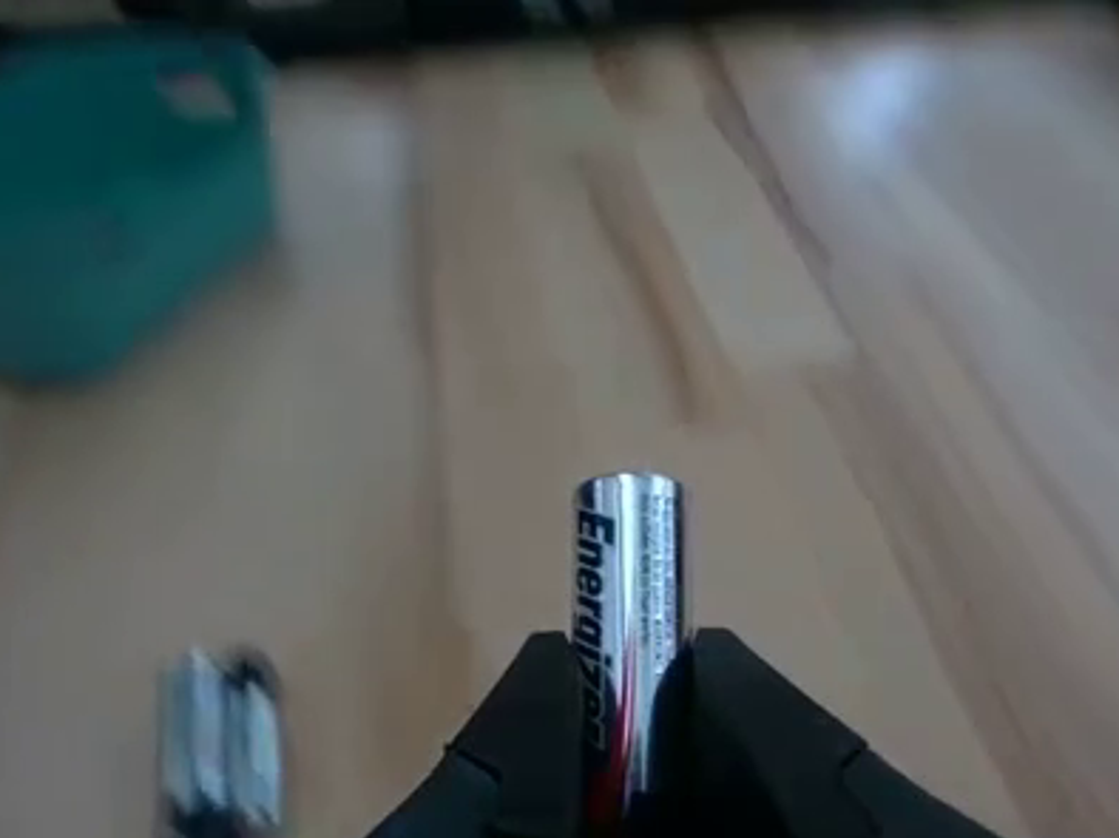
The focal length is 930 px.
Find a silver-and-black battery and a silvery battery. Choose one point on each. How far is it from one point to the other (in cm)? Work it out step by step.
Silver-and-black battery: at (629, 620), depth ≈ 10.2 cm
Silvery battery: at (220, 711), depth ≈ 20.2 cm
Difference in the image plane ≈ 8.5 cm
Depth difference = 20.2 − 10.2 = 10.0 cm
Total distance = √(difference in the image plane² + depth difference²) = √(8.5² + 10.0²) = 13.1 cm
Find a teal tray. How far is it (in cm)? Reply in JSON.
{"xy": [4, 237], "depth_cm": 25.7}
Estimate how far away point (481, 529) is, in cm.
25.1
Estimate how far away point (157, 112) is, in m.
0.379
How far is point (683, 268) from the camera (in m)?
0.341
